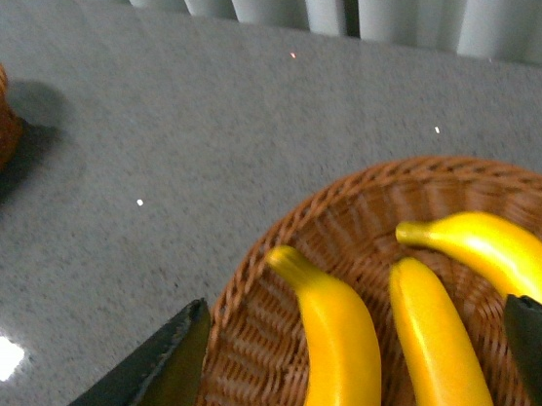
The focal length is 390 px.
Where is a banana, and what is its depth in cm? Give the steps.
Position in the image: (451, 390)
Edge pixels: (407, 363), (471, 348)
Apparent size = sqrt((471 - 407)^2 + (363 - 348)^2) = 66 px
Actual size ≈ 3.5 cm
Depth = focal length * actual size / apparent size = 390 * 3.5 / 66 = 20.7 cm
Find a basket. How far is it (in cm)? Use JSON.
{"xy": [254, 381], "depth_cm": 24.0}
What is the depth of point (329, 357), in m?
0.206
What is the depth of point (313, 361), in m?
0.214
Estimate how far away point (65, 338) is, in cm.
30.3
